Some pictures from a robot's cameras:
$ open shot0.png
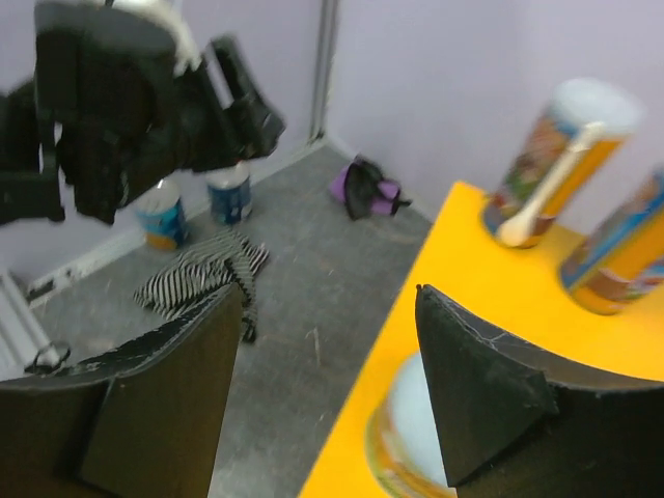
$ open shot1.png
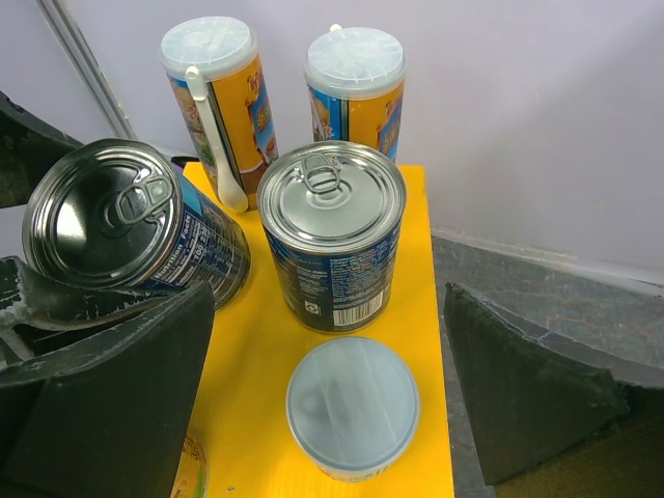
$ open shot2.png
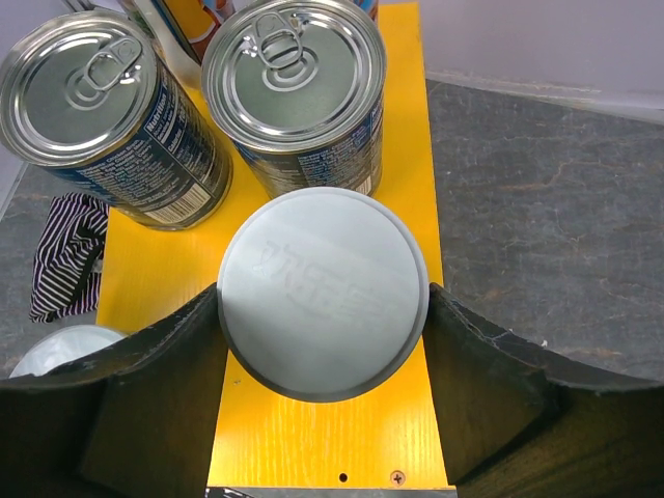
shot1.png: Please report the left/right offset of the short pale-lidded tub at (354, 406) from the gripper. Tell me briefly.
Should be 1.3 cm right.
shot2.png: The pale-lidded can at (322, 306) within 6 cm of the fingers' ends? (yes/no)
yes
